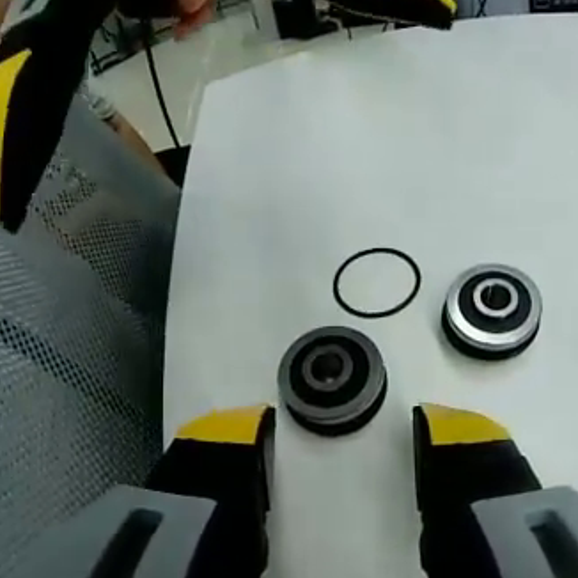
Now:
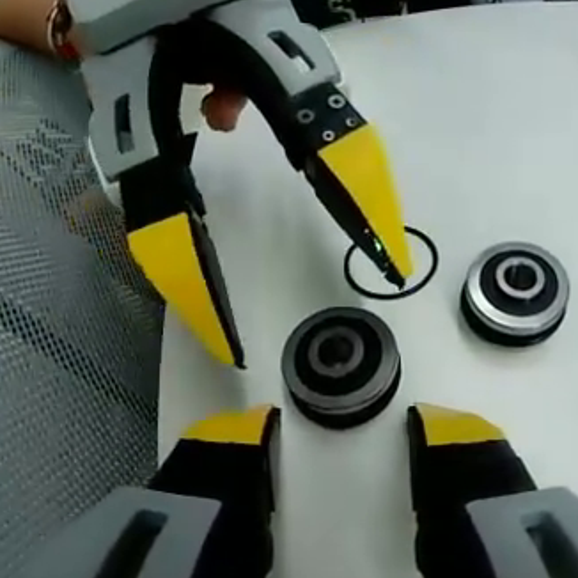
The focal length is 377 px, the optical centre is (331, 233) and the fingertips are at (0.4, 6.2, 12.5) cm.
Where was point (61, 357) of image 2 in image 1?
[69, 376]
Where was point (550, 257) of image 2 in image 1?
[524, 278]
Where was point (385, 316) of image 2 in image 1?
[372, 334]
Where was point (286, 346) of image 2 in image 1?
[281, 362]
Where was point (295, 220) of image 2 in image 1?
[284, 244]
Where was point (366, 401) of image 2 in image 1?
[356, 411]
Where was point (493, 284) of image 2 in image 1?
[471, 304]
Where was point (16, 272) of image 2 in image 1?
[22, 295]
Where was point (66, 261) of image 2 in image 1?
[67, 283]
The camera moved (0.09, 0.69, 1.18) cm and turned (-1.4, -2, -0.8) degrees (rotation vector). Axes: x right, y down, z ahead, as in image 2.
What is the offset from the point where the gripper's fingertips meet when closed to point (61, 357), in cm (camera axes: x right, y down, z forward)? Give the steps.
Same point in image 1: (69, 376)
Lens distortion: too large to triangulate
Depth ≈ 14.3 cm
Right of the camera ≈ -13.3 cm
Down from the camera ≈ 6.1 cm
Offset = (right, down, depth) - fingertips = (-13.3, 6.1, 14.3) - (0.4, 6.2, 12.5) = (-13.7, -0.1, 1.8) cm
Between the fingers? no
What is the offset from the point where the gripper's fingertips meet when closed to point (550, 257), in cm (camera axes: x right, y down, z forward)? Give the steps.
Same point in image 1: (524, 278)
Lens distortion: too large to triangulate
Depth ≈ 13.2 cm
Right of the camera ≈ 8.7 cm
Down from the camera ≈ 1.0 cm
Offset = (right, down, depth) - fingertips = (8.7, 1.0, 13.2) - (0.4, 6.2, 12.5) = (8.3, -5.2, 0.7) cm
Between the fingers? no
